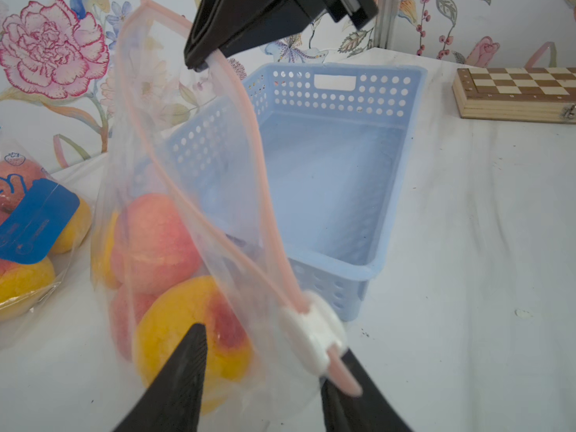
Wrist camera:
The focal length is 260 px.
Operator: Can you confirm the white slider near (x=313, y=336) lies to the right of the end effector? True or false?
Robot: true
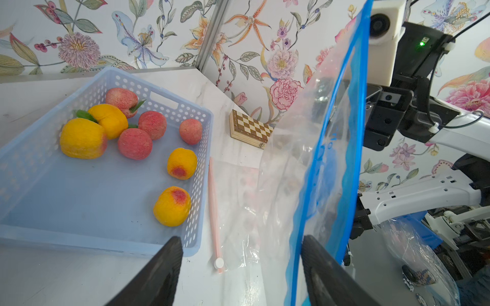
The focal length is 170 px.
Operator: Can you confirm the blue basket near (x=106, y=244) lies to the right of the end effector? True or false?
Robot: false
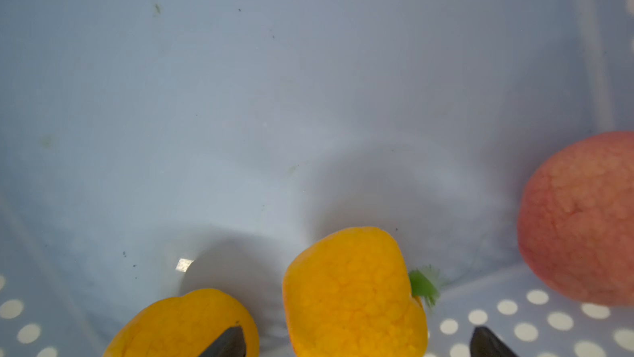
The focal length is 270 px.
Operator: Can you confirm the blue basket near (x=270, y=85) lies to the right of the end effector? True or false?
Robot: false
